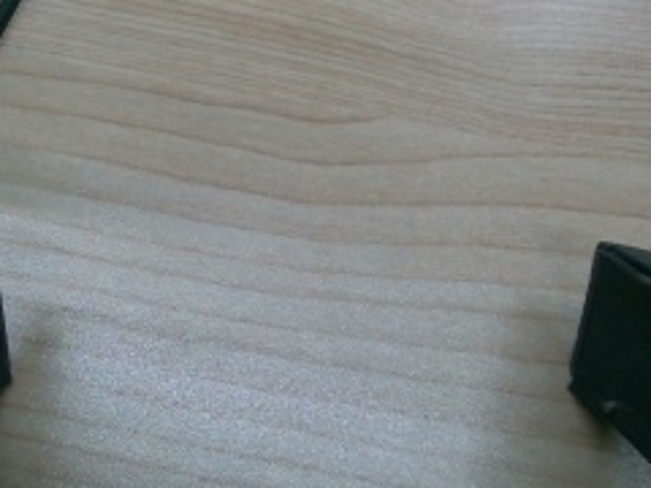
Q: Along the viewing direction, how far away is the worktop @ (370, 104) (meters)?
A: Roughly 0.123 m.
Q: How far is the surface at (93, 20) from me, looking through this camera (meters)?
A: Roughly 0.124 m.
Q: The surface at (598, 427) is it farther from camera than the surface at (633, 126)? (Y/N)
A: N.
Q: how far is it the worktop @ (370, 104) to the surface at (9, 245)
Give it in meters.
A: Roughly 0.075 m.
Q: i need the depth for the surface at (492, 391)
Give it in meters.
A: Roughly 0.101 m.
Q: So how far is the surface at (492, 391) from the surface at (598, 427) (meters)?
A: Roughly 0.017 m.
Q: How far is the surface at (9, 245) from me, looking through this camera (meters)?
A: Roughly 0.100 m.
